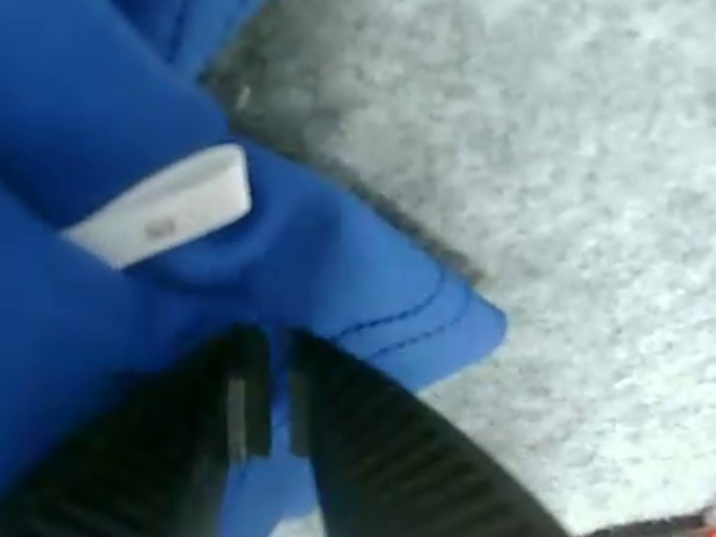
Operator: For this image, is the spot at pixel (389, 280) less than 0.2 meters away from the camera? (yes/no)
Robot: Yes
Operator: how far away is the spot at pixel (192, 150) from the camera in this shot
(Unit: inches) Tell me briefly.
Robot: The spot at pixel (192, 150) sits 3.7 inches from the camera.
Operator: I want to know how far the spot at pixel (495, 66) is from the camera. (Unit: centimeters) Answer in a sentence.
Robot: The z-distance from the camera to the spot at pixel (495, 66) is 10.2 centimeters.
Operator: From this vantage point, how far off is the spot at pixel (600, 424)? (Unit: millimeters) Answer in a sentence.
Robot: The distance between the lens and the spot at pixel (600, 424) is 171 millimeters.
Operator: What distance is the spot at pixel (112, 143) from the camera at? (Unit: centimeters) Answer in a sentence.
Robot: The camera sees the spot at pixel (112, 143) at a depth of 9.0 centimeters.
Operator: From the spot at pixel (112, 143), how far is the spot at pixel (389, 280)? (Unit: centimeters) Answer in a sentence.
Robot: The segment joining the spot at pixel (112, 143) and the spot at pixel (389, 280) has a length of 4.7 centimeters.
